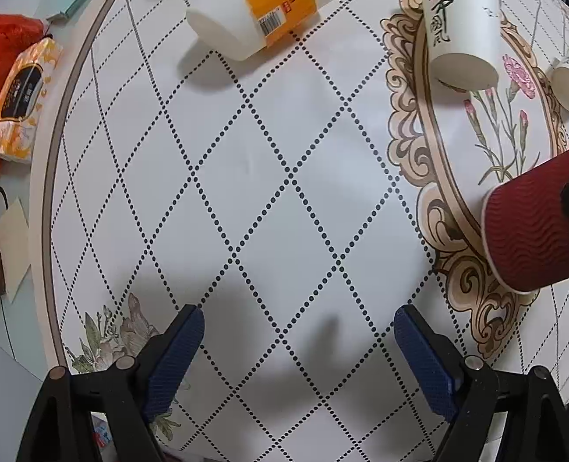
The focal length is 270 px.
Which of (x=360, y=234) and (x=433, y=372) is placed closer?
(x=433, y=372)

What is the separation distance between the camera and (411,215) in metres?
0.164

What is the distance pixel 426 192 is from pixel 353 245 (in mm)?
63

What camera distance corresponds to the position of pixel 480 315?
161 mm

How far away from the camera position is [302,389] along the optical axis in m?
0.175

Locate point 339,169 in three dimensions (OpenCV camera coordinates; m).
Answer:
(0.035, -0.040, 0.168)

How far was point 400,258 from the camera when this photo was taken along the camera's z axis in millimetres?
166

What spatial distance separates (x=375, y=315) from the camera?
0.168 metres

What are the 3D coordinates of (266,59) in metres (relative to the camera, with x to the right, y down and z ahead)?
(-0.015, -0.127, 0.169)

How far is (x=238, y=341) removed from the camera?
0.177 metres

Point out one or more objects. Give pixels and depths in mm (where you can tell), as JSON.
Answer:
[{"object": "round table", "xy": [251, 162], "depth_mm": 173}, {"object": "cup", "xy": [546, 223]}]

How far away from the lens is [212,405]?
0.605 ft

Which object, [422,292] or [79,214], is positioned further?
[79,214]

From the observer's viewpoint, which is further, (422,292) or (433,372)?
(422,292)

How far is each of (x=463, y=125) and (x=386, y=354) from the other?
0.591ft

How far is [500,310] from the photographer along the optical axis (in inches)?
6.25

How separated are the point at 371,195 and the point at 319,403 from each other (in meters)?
0.159
